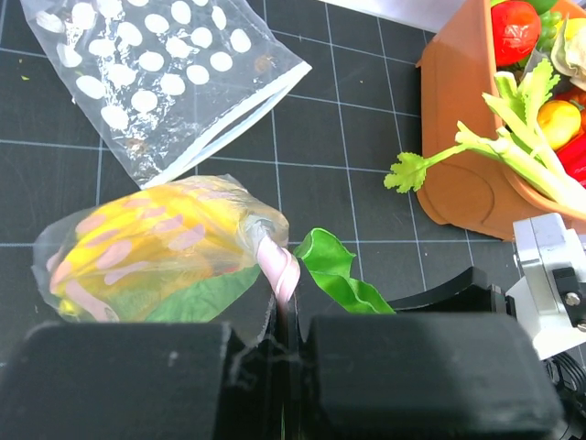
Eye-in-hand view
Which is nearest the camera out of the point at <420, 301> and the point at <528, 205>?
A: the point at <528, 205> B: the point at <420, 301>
B
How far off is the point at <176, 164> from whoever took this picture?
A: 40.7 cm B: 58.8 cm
A
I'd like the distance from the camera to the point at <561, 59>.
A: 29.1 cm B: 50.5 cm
B
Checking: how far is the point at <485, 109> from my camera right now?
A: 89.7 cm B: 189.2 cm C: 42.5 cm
C
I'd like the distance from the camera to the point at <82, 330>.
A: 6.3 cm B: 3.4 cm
B
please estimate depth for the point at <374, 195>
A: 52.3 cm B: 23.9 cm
A
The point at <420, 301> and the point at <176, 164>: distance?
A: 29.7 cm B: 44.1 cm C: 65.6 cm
A
